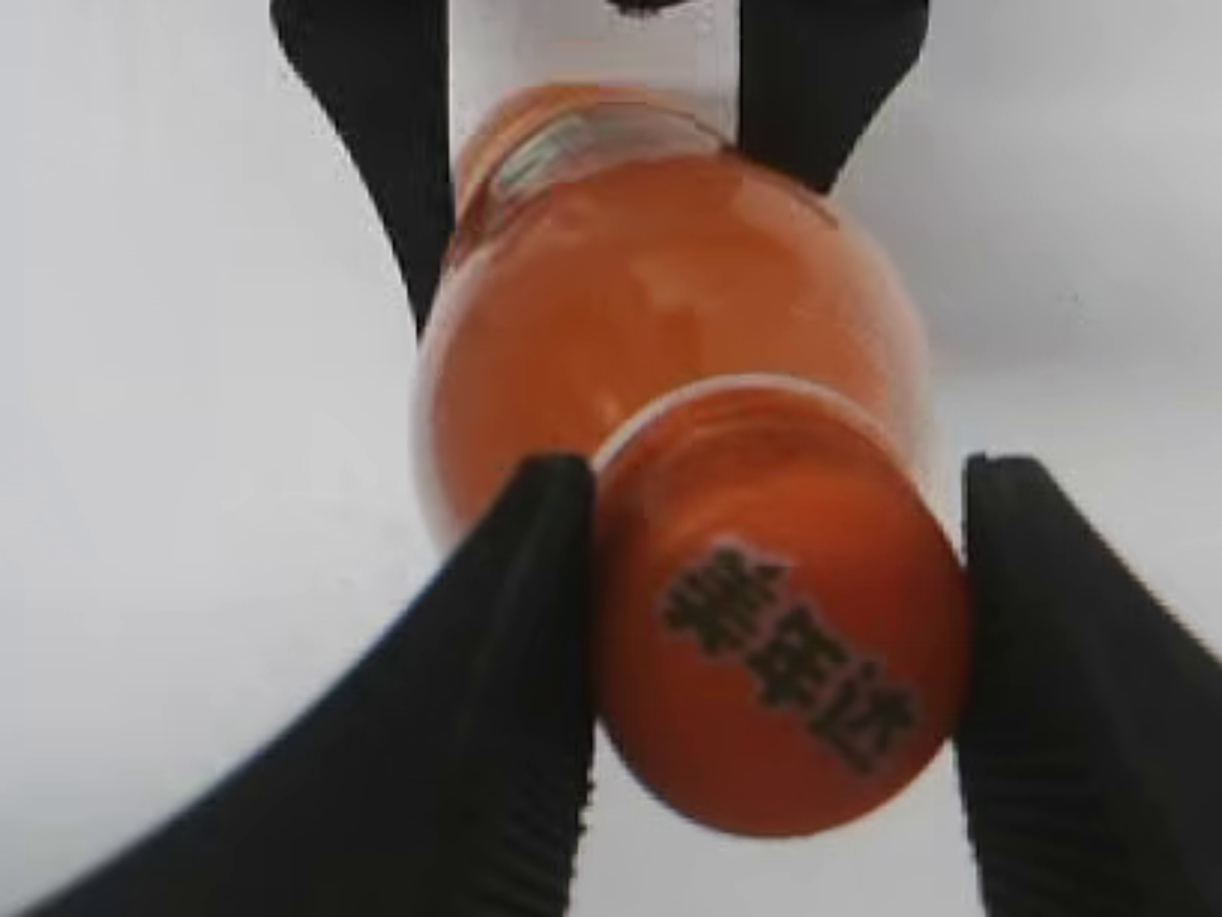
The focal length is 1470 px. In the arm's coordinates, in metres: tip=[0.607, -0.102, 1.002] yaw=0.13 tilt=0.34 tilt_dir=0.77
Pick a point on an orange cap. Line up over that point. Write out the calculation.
Orange cap: pixel (786, 645)
Going straight down, the gripper lands at: (783, 580)
Gap right in the picture: about -0.005 m
Gap up in the picture: about 0.003 m
Picture right, in the arm's axes = (cos(yaw), sin(yaw)) = (cos(0.13), sin(0.13)) = (0.992, 0.130)
Picture up, in the arm's axes = (-sin(yaw), cos(yaw)) = (-0.130, 0.992)
Move = gap right * picture right + gap up * picture up = -0.005 * (0.992, 0.130) + 0.003 * (-0.130, 0.992) = (-0.005, 0.002) m
Target = tip + move = (0.607, -0.102) + (-0.005, 0.002) = (0.602, -0.100) m
Length of the move = sqrt((-0.005)^2 + 0.002^2) = 0.005 m
Lined up before moving (within 0.02 m)? 0.005 < 0.02, so yes
